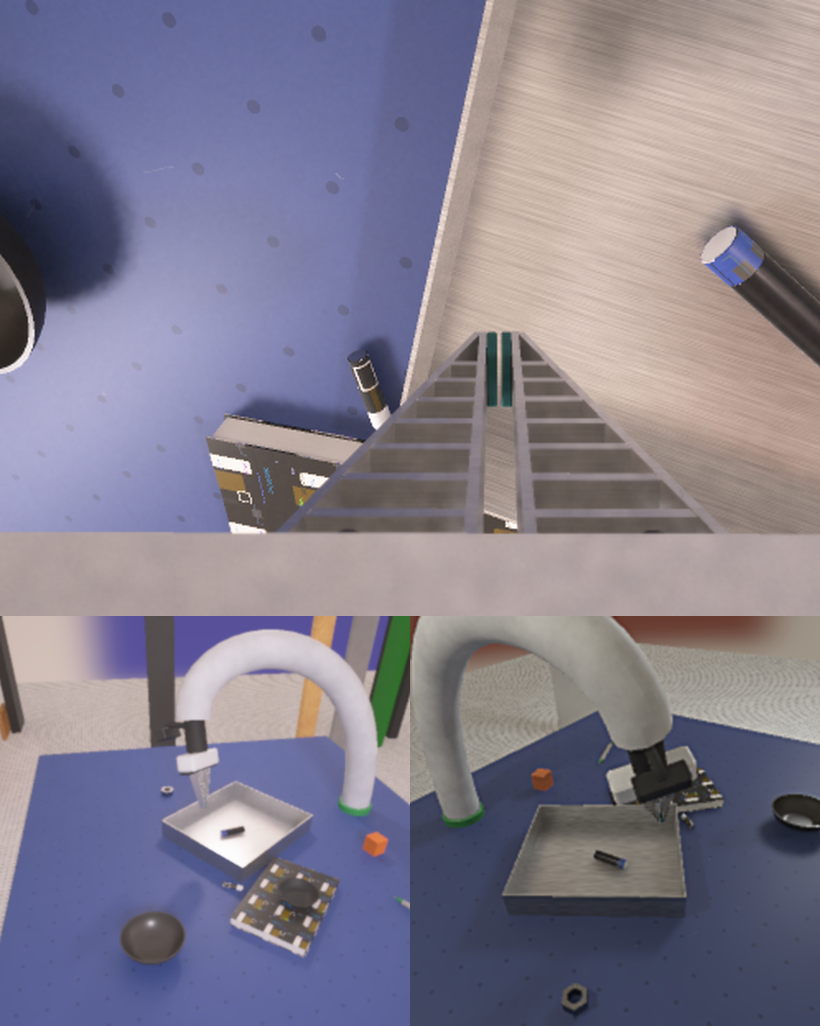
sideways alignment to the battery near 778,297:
10.3 centimetres right
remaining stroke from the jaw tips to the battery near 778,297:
8.0 centimetres
